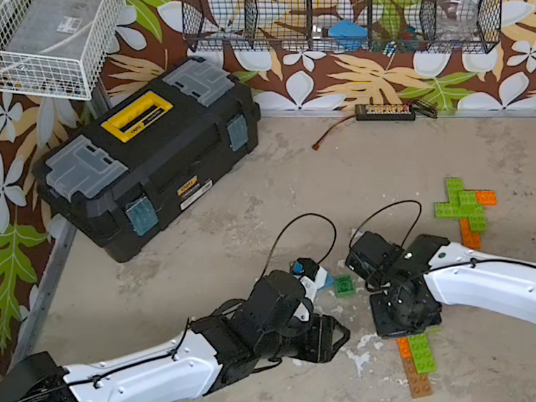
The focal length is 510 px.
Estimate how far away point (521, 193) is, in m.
1.091
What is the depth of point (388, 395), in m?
0.836
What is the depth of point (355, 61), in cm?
114.9
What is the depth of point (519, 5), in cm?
103.8
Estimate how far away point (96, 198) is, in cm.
86.1
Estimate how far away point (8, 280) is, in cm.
89.9
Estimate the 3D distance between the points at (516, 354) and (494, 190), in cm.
34.2
